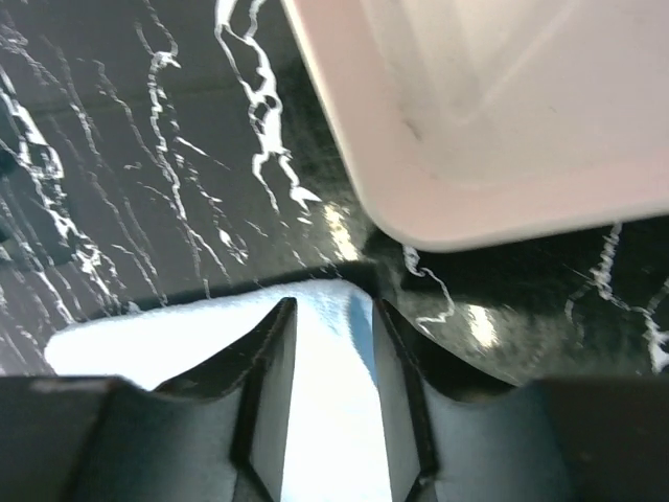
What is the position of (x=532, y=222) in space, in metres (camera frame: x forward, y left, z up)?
(0.070, -0.033, 0.006)

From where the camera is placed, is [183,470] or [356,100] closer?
[183,470]

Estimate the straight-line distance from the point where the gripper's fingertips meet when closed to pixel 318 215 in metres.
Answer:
0.037

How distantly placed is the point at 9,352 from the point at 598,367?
2.287ft

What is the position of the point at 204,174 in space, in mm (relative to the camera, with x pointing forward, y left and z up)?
(187, 61, 37)

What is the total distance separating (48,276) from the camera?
351 mm

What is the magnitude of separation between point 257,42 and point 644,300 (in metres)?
0.146

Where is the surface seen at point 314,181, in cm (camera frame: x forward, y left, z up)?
(15.5, 0.9, 2.8)

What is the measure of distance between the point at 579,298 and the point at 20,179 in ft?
1.176

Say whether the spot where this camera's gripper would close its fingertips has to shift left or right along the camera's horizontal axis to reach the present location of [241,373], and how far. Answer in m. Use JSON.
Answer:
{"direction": "left", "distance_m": 0.017}

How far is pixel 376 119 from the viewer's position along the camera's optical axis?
0.291 ft

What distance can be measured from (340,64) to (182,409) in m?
0.068

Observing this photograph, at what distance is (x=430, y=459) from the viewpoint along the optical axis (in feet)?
0.212

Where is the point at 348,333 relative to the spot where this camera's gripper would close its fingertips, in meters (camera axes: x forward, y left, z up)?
(0.020, -0.006, -0.013)

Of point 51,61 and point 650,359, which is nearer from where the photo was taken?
point 650,359

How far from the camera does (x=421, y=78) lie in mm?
90

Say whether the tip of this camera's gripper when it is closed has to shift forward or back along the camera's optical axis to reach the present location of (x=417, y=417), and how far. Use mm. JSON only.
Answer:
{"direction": "back", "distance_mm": 76}

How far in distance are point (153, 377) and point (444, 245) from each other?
0.249 m

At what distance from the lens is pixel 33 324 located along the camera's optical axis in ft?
1.442

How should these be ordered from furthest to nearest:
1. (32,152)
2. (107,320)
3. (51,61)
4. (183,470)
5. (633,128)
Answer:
(107,320)
(32,152)
(51,61)
(633,128)
(183,470)

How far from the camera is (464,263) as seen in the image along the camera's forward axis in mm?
136

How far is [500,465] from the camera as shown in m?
0.045

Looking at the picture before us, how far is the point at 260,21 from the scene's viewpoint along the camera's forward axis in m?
0.138

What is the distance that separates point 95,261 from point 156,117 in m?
0.150

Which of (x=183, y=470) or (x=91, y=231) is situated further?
(x=91, y=231)

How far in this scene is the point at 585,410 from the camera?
3.3cm

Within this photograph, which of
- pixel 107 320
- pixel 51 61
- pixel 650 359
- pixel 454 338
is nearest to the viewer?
pixel 650 359
